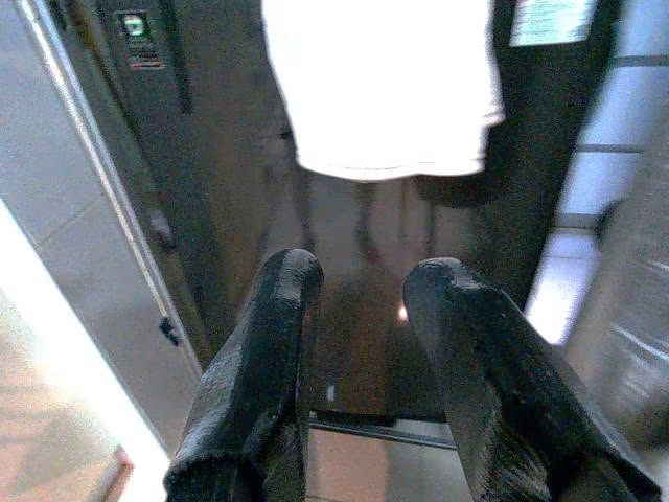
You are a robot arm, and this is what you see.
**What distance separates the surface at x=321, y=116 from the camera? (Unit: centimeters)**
41.8cm

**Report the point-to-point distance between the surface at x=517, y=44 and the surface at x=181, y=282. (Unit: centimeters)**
58.5cm

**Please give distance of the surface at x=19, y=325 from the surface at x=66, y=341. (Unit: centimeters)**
6.3cm

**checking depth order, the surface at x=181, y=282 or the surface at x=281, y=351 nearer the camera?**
The surface at x=281, y=351

